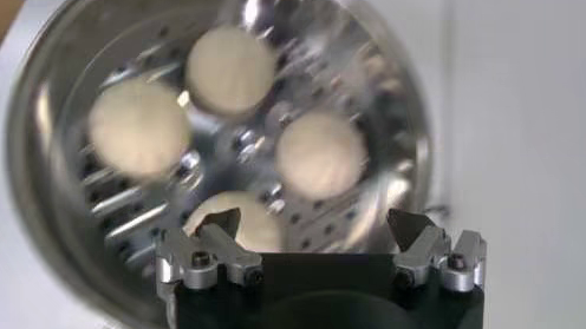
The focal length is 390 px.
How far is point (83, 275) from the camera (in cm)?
23.7
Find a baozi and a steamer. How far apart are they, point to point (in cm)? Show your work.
Baozi: pixel (320, 153), depth ≈ 31.0 cm
Steamer: pixel (54, 84), depth ≈ 28.1 cm
Offset across the image ≈ 20.3 cm
Depth offset = 31.0 - 28.1 = 2.9 cm
Total distance = √(offset across the image² + depth offset²) = √(20.3² + 2.9²) = 20.5 cm
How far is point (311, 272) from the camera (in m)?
0.152
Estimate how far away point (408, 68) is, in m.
0.322
